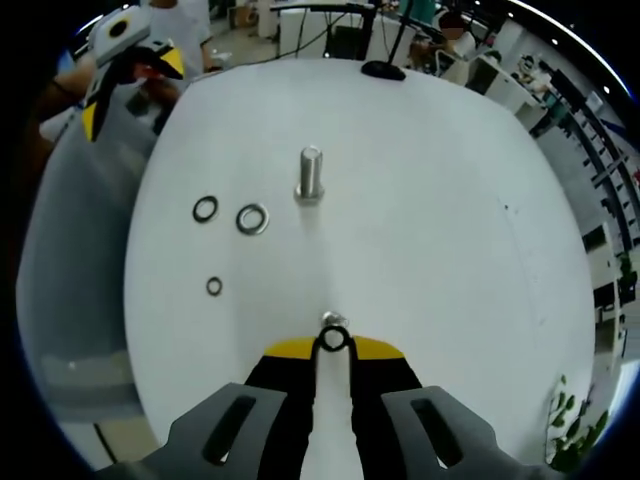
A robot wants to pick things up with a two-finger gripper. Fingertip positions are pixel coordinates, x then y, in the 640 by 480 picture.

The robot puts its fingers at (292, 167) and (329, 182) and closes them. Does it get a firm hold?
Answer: Yes

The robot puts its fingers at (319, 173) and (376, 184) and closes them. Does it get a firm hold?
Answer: No

